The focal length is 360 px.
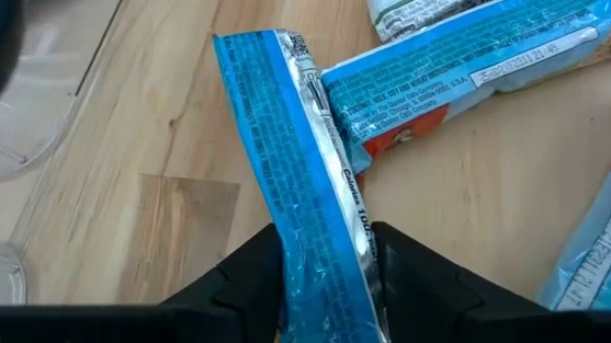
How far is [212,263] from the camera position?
118mm

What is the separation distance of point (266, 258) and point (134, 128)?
0.323ft

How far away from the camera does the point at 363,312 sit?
87mm

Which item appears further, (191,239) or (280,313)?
(191,239)

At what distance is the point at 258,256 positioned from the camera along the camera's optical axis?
0.080 meters

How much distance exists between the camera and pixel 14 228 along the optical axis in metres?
0.133

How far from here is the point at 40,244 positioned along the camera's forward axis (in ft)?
0.422

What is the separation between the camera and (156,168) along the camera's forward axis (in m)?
0.137

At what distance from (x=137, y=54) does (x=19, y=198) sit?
80 mm

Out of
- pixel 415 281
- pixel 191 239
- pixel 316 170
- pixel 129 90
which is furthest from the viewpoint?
pixel 129 90

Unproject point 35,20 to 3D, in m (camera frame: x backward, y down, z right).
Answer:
(-0.182, -0.079, -0.141)

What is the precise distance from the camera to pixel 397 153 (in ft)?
0.415

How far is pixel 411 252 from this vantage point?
83mm

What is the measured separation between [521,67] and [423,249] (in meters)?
0.075

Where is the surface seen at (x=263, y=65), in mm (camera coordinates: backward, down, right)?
(-117, -35, -14)

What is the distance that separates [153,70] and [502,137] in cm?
14.5

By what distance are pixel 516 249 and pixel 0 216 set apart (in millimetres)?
187

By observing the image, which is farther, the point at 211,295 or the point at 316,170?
the point at 316,170

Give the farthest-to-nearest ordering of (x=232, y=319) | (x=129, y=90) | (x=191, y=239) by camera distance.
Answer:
(x=129, y=90), (x=191, y=239), (x=232, y=319)

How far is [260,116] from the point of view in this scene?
0.109 meters

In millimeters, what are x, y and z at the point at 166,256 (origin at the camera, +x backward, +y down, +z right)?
(-121, 30, -48)

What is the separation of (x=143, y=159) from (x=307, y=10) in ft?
0.319

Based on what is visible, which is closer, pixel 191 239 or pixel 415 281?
pixel 415 281
